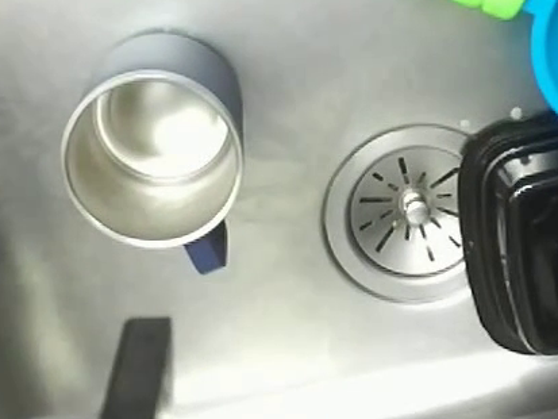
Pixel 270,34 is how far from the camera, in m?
0.548 meters
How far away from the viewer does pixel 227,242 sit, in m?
0.556 meters
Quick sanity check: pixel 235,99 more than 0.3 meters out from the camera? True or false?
true
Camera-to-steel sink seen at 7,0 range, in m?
0.537 meters
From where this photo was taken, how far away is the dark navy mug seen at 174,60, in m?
0.496 meters
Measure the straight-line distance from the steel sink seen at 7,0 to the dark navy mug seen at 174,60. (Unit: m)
0.110 meters
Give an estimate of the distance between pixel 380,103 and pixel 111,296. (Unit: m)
0.202 meters
